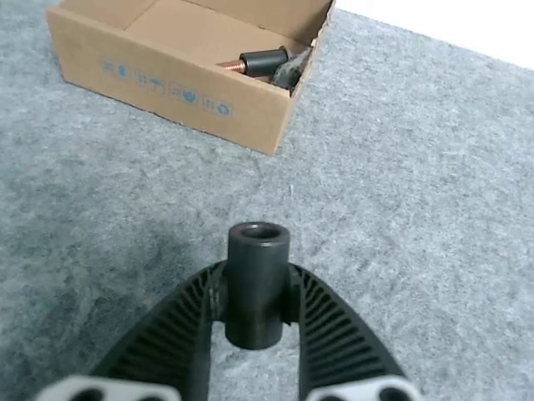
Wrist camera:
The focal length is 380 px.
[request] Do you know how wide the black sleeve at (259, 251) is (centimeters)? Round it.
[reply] 2 cm
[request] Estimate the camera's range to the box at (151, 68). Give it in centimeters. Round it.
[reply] 22 cm
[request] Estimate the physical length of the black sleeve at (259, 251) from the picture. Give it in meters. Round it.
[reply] 0.04 m
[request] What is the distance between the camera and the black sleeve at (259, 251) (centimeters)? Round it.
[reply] 11 cm
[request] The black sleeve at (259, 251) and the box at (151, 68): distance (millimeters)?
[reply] 161 mm
